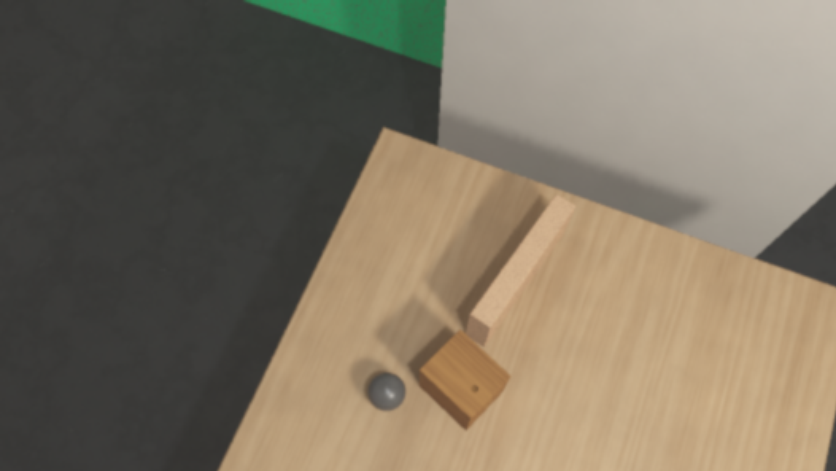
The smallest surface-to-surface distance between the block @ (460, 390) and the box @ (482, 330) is 0.018 metres.
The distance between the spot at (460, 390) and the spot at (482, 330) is 0.075 metres.
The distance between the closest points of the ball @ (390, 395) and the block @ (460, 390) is 0.015 metres.
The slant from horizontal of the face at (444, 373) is 0 deg.
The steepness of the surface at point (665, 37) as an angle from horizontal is 90 deg.
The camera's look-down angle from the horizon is 66 deg.
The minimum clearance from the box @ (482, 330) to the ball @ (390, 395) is 0.087 metres.
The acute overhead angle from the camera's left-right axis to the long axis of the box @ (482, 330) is 55 deg.
